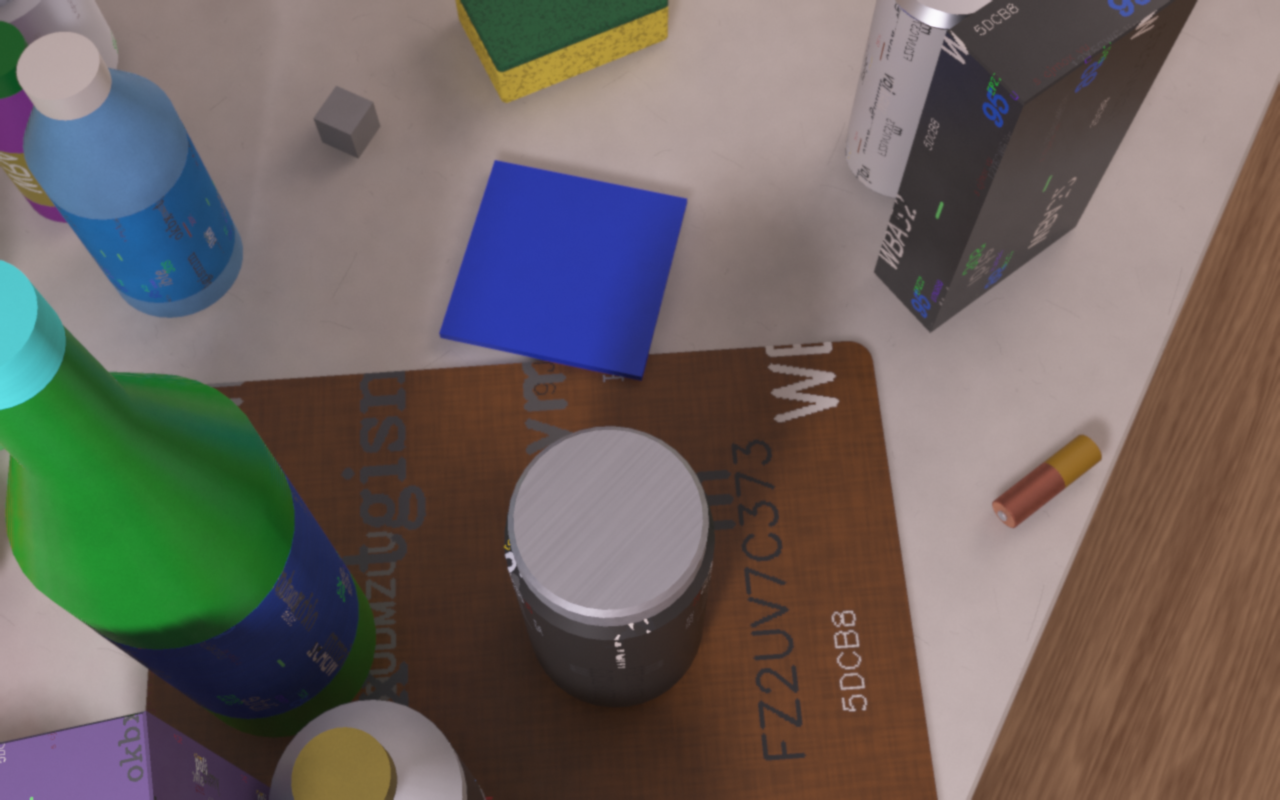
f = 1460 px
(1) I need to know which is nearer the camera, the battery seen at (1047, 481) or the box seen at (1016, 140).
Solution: box
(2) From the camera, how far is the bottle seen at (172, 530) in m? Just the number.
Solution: 0.397
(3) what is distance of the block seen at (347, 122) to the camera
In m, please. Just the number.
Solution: 0.675
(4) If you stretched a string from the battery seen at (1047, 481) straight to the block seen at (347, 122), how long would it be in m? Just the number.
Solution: 0.352
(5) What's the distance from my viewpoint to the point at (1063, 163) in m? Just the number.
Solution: 0.578
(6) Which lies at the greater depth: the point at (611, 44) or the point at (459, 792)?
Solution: point at (611, 44)
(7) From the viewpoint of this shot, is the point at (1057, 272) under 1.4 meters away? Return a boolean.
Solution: True
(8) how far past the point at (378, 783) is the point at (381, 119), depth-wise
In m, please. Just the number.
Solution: 0.259
